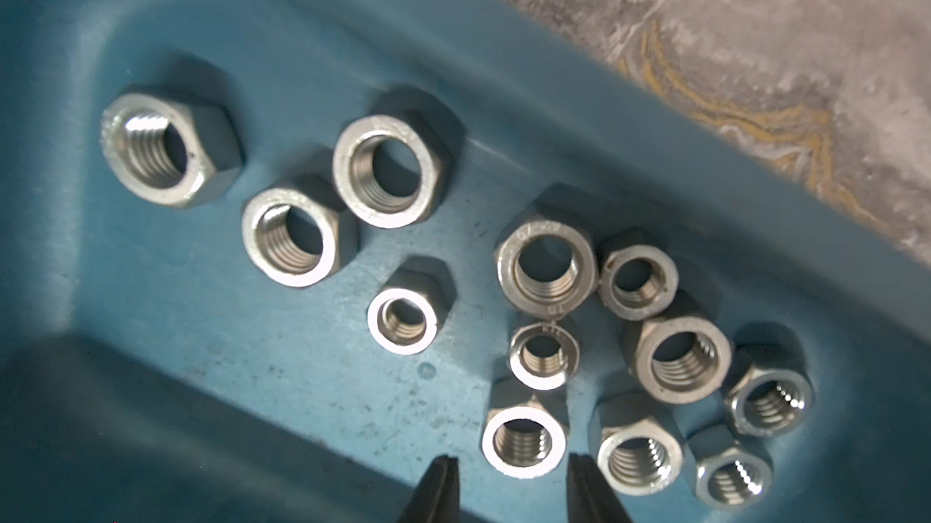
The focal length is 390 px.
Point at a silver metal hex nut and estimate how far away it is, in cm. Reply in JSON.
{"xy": [386, 210], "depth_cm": 9.4}
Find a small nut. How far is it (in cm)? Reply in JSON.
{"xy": [524, 436], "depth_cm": 11.8}
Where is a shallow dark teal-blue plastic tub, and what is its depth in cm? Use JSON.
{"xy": [213, 440], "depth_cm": 12.0}
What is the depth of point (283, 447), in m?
0.125
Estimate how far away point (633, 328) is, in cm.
10.4
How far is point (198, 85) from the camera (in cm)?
9.5
